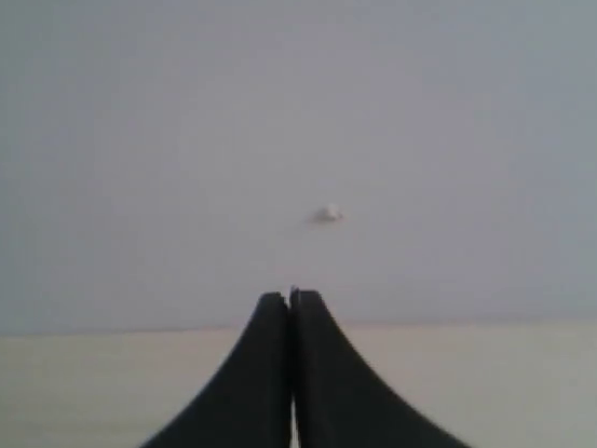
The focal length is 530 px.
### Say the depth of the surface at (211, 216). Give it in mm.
441

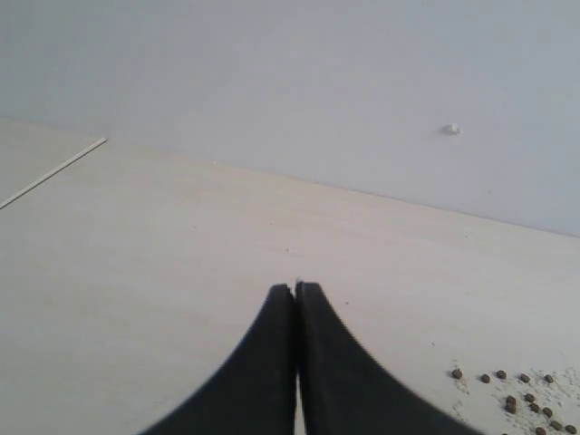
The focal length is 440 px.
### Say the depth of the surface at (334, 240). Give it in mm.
558

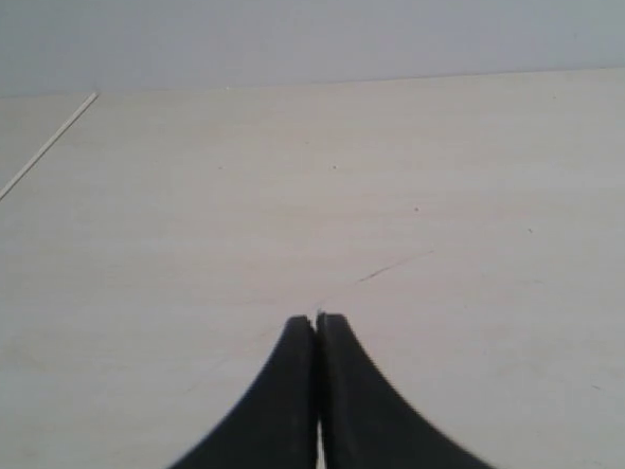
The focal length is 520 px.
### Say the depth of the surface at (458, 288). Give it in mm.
363

